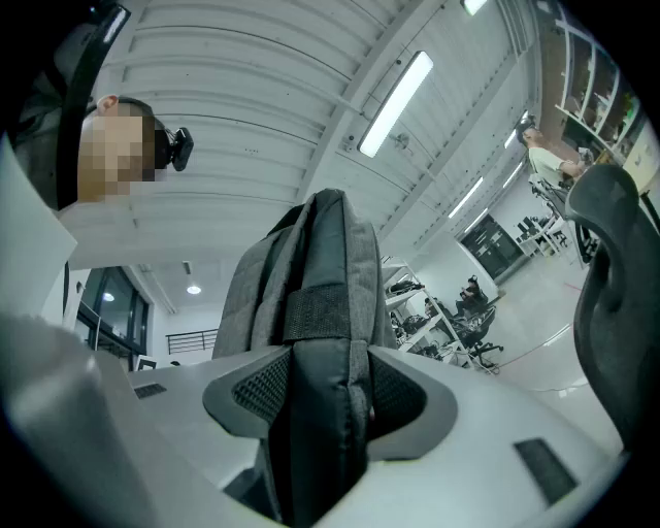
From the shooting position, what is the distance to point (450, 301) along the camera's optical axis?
4282 mm

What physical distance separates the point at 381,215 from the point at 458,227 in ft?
12.007

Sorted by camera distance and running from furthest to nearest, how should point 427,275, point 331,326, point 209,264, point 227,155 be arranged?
point 427,275 → point 209,264 → point 227,155 → point 331,326

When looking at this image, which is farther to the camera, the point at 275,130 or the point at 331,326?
the point at 275,130

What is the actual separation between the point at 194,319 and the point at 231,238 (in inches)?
192.57

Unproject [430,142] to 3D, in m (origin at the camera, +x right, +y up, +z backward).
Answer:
(1.475, 1.816, -1.705)

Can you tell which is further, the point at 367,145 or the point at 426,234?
the point at 426,234

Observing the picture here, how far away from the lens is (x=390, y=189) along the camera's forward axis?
223.1 cm

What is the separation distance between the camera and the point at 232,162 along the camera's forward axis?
1.128 m

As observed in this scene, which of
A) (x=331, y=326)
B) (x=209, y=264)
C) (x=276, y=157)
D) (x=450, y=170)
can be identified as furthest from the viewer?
(x=209, y=264)

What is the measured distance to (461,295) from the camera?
368.2cm

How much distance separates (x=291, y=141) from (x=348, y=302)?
167.5cm

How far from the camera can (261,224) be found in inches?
71.05

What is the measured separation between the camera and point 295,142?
48.73 inches

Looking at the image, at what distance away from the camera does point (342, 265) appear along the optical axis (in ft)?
0.373

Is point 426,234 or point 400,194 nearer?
point 400,194

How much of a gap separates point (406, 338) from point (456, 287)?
4430mm

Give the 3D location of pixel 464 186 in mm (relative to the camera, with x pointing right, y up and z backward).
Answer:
(3237, 1927, -2825)

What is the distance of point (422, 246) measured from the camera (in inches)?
163.46

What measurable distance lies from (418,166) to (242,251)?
2804 millimetres

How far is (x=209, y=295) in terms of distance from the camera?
4502 mm

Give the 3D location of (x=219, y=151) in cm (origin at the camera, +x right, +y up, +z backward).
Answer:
(-95.9, 99.1, -99.0)

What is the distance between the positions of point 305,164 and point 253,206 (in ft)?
2.427
